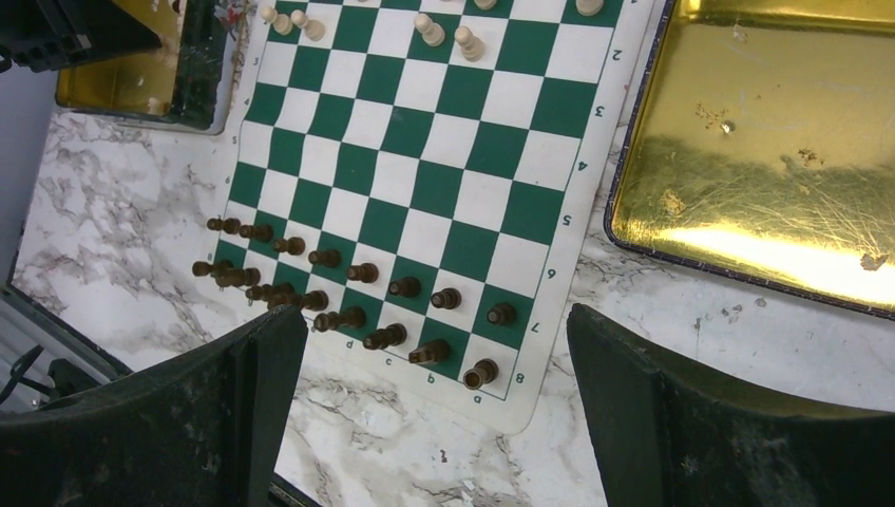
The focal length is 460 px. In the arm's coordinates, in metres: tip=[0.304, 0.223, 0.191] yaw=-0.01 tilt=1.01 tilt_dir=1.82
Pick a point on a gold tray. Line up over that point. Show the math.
Gold tray: at (754, 194)
Where the gripper would land: (542, 305)
Gap right in the picture ≈ 0.125 m
Gap up in the picture ≈ 0.062 m
Picture right, in the arm's axes = (cos(yaw), sin(yaw)) = (cos(-0.01), sin(-0.01)) = (1.000, -0.010)
Picture up, in the arm's axes = (-sin(yaw), cos(yaw)) = (0.010, 1.000)
Move = gap right * picture right + gap up * picture up = 0.125 * (1.000, -0.010) + 0.062 * (0.010, 1.000) = (0.126, 0.061) m
Target = tip + move = (0.304, 0.223) + (0.126, 0.061) = (0.430, 0.284) m
Length of the move = sqrt(0.126^2 + 0.061^2) = 0.140 m
Already lined up (within 0.02 m)? 0.140 >= 0.02, so no
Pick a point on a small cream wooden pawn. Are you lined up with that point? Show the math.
Small cream wooden pawn: at (471, 44)
Where the gripper would land: (542, 305)
Gap right in the picture ≈ -0.041 m
Gap up in the picture ≈ 0.183 m
Picture right, in the arm's axes = (cos(yaw), sin(yaw)) = (cos(-0.01), sin(-0.01)) = (1.000, -0.010)
Picture up, in the arm's axes = (-sin(yaw), cos(yaw)) = (0.010, 1.000)
Move = gap right * picture right + gap up * picture up = -0.041 * (1.000, -0.010) + 0.183 * (0.010, 1.000) = (-0.039, 0.183) m
Target = tip + move = (0.304, 0.223) + (-0.039, 0.183) = (0.265, 0.406) m
Length of the move = sqrt((-0.039)^2 + 0.183^2) = 0.187 m
Lined up (within 0.02 m)? 0.187 >= 0.02, so no
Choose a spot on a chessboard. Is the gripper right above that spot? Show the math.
Chessboard: at (412, 166)
Where the gripper would land: (542, 305)
Gap right in the picture ≈ -0.095 m
Gap up in the picture ≈ 0.105 m
Picture right, in the arm's axes = (cos(yaw), sin(yaw)) = (cos(-0.01), sin(-0.01)) = (1.000, -0.010)
Picture up, in the arm's axes = (-sin(yaw), cos(yaw)) = (0.010, 1.000)
Move = gap right * picture right + gap up * picture up = -0.095 * (1.000, -0.010) + 0.105 * (0.010, 1.000) = (-0.094, 0.106) m
Target = tip + move = (0.304, 0.223) + (-0.094, 0.106) = (0.210, 0.329) m
Length of the move = sqrt((-0.094)^2 + 0.106^2) = 0.142 m
Lined up (within 0.02 m)? 0.142 >= 0.02, so no
